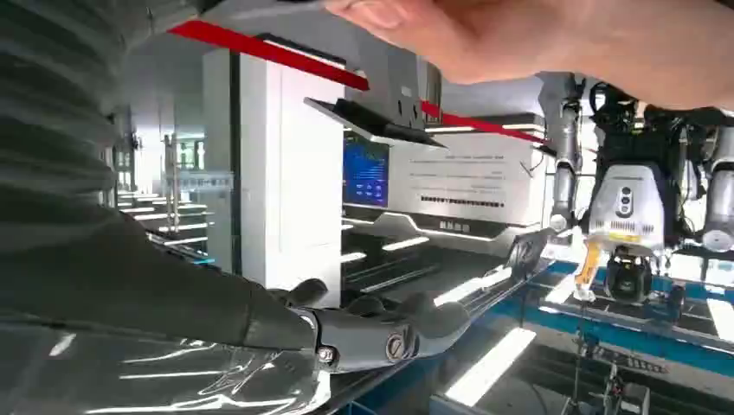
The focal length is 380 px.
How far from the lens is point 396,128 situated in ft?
3.92

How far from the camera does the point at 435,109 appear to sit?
1.72 meters

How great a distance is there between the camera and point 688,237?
5.043ft

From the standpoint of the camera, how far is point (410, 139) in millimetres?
1241
